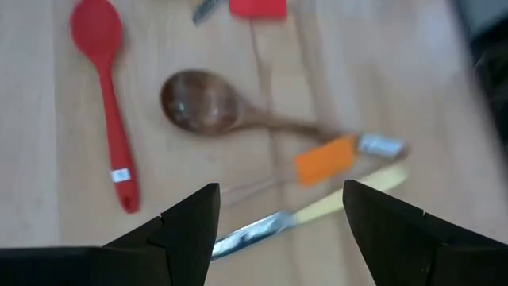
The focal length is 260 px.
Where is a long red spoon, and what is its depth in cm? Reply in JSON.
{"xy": [104, 87], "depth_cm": 22.5}
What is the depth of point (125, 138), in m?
0.226
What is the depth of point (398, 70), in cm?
26.7
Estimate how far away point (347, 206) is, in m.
0.102
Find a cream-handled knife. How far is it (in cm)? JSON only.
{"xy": [302, 214], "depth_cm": 22.4}
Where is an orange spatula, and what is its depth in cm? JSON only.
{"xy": [325, 159], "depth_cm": 23.5}
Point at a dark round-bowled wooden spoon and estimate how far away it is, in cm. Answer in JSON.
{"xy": [208, 103], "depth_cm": 22.8}
